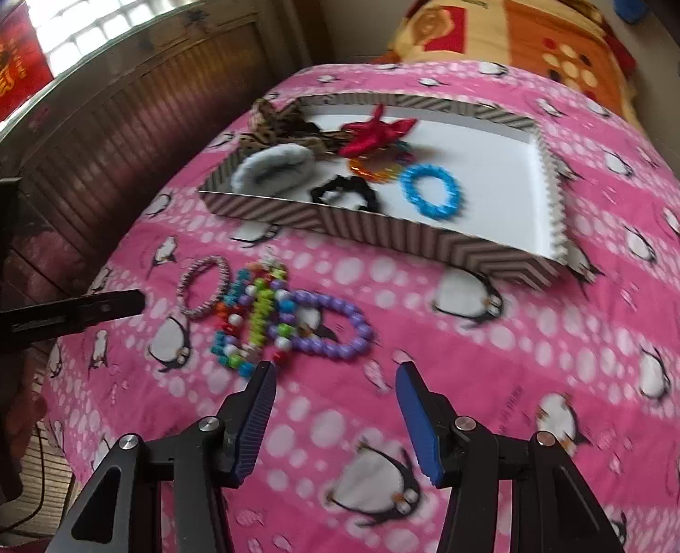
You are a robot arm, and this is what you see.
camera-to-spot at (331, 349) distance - 17.3cm
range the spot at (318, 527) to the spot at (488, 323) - 16.6cm
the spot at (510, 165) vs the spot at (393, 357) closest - the spot at (393, 357)
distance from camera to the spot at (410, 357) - 16.7cm
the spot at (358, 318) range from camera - 18.3cm
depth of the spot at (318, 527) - 11.5cm
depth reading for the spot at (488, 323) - 16.9cm
